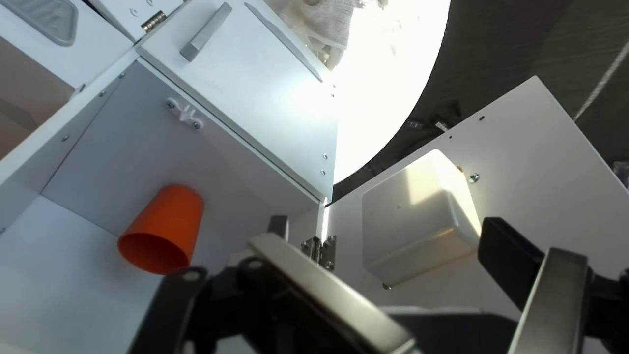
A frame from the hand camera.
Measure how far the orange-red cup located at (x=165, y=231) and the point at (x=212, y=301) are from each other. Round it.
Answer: around 30 cm
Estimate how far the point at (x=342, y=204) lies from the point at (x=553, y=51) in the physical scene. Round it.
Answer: around 141 cm
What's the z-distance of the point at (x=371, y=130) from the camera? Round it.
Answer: around 77 cm
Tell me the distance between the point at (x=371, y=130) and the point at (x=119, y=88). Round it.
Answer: around 53 cm
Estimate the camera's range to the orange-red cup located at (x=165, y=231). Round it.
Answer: around 37 cm
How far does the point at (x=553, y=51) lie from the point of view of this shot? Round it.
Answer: around 139 cm
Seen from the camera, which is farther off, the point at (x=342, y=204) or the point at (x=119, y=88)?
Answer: the point at (x=342, y=204)
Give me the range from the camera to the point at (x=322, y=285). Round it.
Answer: around 9 cm
